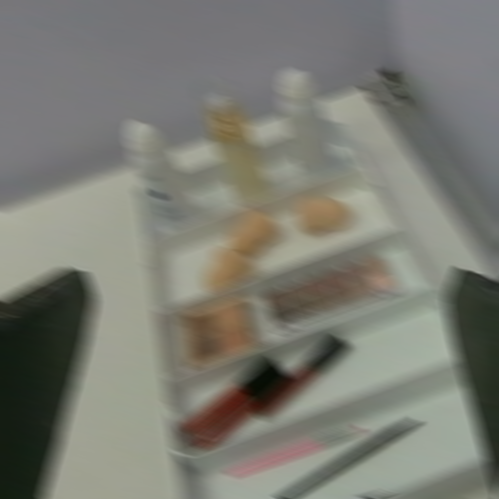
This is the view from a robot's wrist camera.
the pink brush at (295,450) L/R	right
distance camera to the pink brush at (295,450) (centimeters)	50
